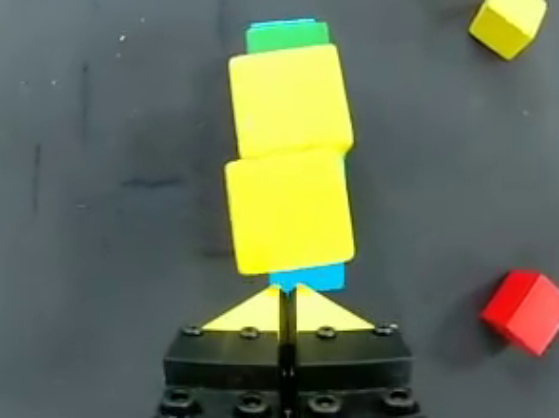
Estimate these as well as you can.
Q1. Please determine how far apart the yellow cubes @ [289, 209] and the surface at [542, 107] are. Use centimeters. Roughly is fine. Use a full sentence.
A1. The distance from the yellow cubes @ [289, 209] to the surface at [542, 107] is 18 centimeters.

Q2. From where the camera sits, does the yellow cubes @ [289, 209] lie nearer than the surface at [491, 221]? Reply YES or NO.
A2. YES.

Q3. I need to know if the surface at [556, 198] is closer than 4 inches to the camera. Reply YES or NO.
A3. NO.

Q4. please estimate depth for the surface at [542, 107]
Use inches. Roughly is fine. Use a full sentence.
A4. Relative to the camera, the surface at [542, 107] sits at a depth of 7 inches.

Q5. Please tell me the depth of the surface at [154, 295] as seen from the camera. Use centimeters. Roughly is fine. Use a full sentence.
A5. The surface at [154, 295] appears at a camera distance of 20 centimeters.

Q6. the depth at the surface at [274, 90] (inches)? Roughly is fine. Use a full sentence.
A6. The estimated depth of the surface at [274, 90] from the camera is 4 inches.

